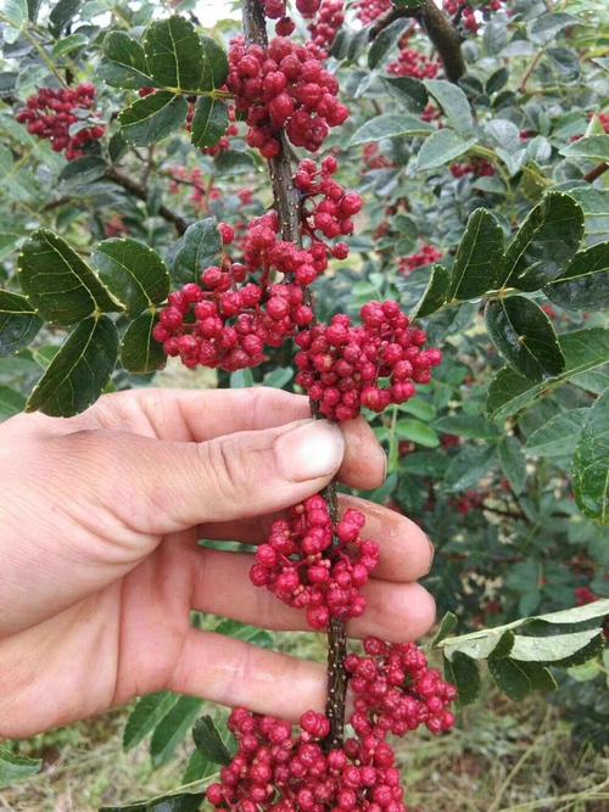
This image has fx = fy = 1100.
Edge to edge, how wide is the green leaf at 61,281, in m?
around 0.020 metres
Quick one: depth of the bunch of red fruit at 240,303, in m?
around 0.359 metres
If I drew a straight line from the bunch of red fruit at 240,303 to the green leaf at 61,281, how long would it be, in m?
around 0.059 metres
